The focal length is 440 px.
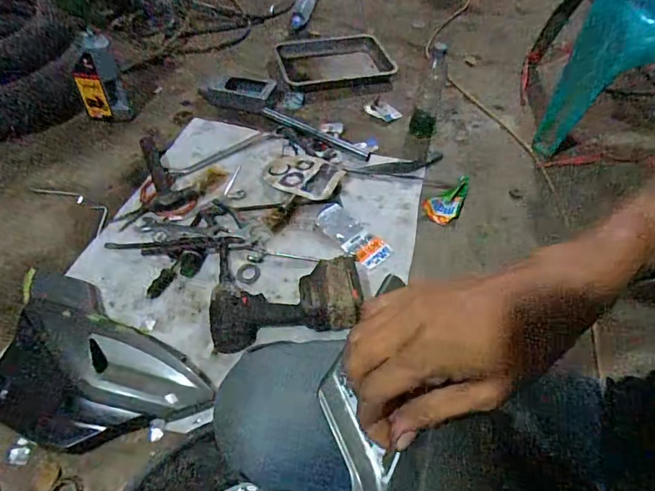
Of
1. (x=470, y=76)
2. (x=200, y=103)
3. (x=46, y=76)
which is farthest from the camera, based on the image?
(x=470, y=76)

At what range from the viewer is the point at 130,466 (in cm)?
63.9

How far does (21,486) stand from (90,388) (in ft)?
0.502

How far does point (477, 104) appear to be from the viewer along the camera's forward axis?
4.313 ft

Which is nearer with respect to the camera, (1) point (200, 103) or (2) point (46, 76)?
(2) point (46, 76)

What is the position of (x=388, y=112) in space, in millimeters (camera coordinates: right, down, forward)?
(173, -377, 1239)

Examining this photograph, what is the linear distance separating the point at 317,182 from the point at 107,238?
46.0 centimetres

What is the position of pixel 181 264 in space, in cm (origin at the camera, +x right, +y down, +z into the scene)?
(-28.7, 3.8, 85.9)

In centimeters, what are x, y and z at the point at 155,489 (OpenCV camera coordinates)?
(-17.7, 25.1, 44.9)

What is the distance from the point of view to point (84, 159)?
105.5cm

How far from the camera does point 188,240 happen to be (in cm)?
87.7

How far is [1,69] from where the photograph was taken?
0.992 meters

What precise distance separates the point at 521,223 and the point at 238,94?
2.674ft

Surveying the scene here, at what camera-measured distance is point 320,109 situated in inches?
50.06

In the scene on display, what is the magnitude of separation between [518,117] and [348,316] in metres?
0.939

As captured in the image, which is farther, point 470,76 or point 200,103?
point 470,76

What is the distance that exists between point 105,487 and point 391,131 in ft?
3.310

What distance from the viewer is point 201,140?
3.774 feet

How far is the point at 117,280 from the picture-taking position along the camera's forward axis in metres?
0.842

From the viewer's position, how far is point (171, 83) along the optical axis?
1235mm

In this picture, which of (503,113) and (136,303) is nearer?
(136,303)

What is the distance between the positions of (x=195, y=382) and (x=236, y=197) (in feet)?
1.436

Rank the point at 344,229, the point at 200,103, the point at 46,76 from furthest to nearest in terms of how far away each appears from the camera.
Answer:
the point at 200,103 > the point at 46,76 > the point at 344,229
